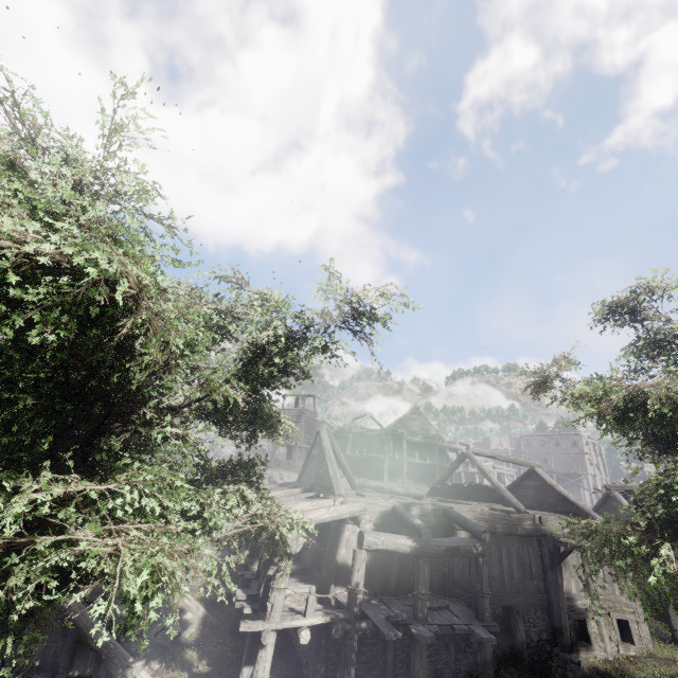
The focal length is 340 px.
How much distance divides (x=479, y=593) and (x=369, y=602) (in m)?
3.71

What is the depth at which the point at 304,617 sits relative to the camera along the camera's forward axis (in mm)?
9773

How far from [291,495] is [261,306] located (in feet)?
32.4

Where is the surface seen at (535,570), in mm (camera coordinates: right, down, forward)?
(8374, 9863, 14445)

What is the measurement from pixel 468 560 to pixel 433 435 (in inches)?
981

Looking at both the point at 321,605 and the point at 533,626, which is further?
the point at 533,626

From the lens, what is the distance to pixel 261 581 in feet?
38.6

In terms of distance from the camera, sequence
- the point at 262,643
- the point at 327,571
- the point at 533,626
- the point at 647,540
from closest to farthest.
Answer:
the point at 647,540
the point at 262,643
the point at 327,571
the point at 533,626

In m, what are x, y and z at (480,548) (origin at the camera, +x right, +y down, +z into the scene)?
(4.90, 7.25, 11.75)

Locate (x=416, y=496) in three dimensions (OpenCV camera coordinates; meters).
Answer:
(4.69, 9.48, 20.44)

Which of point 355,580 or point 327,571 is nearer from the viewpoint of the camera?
point 355,580

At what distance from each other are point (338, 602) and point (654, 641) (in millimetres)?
15706

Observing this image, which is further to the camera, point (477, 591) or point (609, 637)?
point (609, 637)

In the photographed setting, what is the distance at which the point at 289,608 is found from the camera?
10812mm

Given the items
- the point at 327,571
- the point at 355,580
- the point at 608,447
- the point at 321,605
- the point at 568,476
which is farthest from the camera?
the point at 608,447

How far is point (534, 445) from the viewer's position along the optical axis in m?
55.8

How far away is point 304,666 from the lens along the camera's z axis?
11.6m

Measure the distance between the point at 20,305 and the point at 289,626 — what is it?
10.1 metres

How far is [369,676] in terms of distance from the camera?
11.3 metres

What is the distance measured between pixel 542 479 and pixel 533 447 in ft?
136

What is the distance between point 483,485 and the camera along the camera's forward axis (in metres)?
22.7

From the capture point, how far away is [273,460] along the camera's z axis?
37.8m

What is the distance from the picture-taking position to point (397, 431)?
1433 inches
